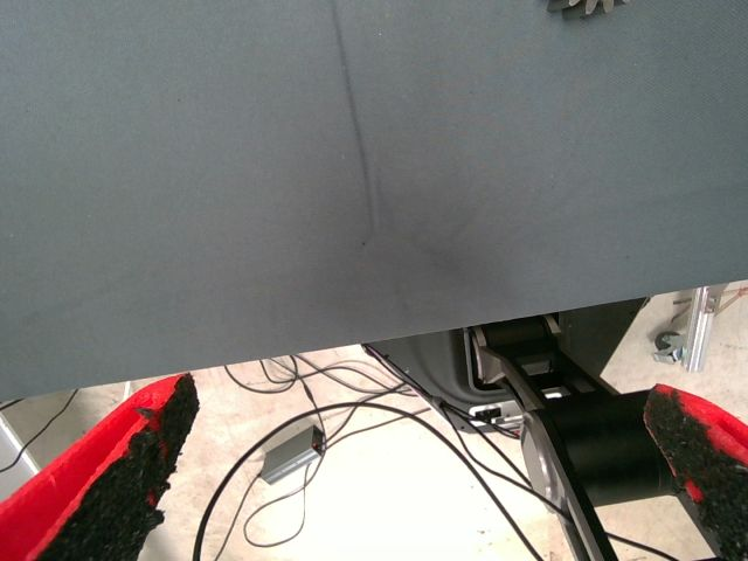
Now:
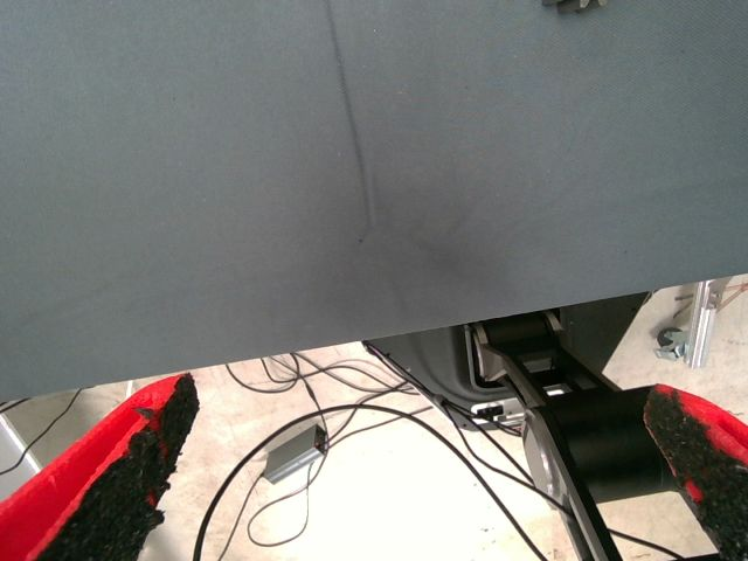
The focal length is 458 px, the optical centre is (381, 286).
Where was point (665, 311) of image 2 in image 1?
[663, 315]
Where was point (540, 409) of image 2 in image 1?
[538, 412]
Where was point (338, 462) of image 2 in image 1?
[336, 462]
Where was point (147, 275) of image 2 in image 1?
[150, 275]
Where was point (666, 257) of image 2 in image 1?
[667, 263]
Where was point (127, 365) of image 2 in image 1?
[128, 365]
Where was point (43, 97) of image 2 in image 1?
[48, 97]
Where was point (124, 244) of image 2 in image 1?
[127, 245]
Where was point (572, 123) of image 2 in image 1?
[575, 128]
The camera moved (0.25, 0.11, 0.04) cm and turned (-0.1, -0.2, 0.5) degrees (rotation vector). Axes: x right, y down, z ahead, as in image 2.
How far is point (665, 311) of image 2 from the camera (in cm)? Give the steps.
Match in image 1: (663, 315)
Lens distortion: small
With the camera's turn undone = (663, 315) rotated by (0.1, 0.2, -0.5) degrees = (665, 312)
Disparity in y = 312 - 311 = 1 px, too small to triangulate
Depth by eye ~ 126.6 cm
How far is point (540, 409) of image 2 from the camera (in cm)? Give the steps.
Match in image 1: (538, 412)
Lens distortion: small
With the camera's turn undone = (538, 412) rotated by (0.1, 0.2, -0.5) degrees = (541, 410)
Disparity in x = 541 - 540 = 1 px, too small to triangulate
Depth by eye ~ 58.7 cm
